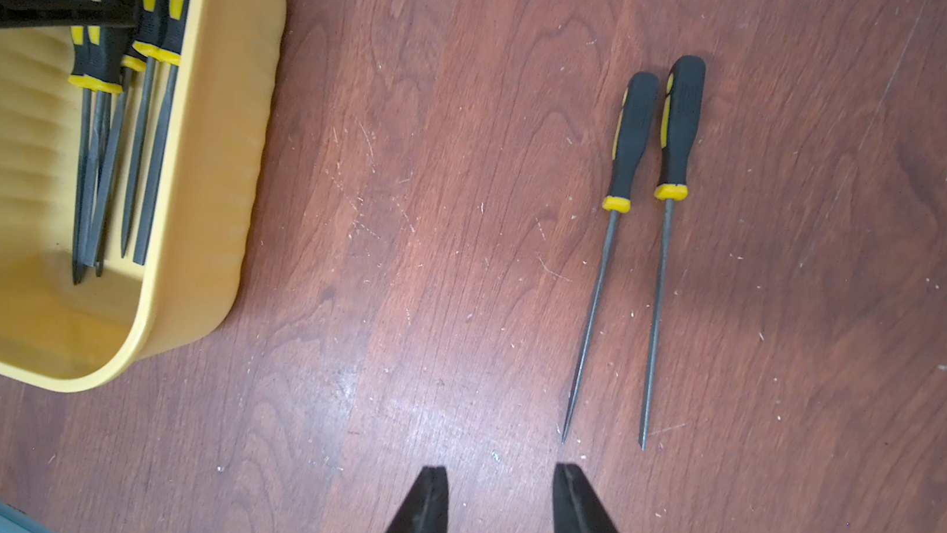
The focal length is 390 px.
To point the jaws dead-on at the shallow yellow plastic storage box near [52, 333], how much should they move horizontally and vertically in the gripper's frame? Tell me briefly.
Move 25.1 cm to the left and 3.9 cm down.
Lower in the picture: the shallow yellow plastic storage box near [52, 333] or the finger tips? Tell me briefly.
In the picture, the finger tips appear lower than the shallow yellow plastic storage box near [52, 333].
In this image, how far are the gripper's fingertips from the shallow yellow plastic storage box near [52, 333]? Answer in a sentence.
The shallow yellow plastic storage box sits 27.9 cm from the gripper's fingertips.
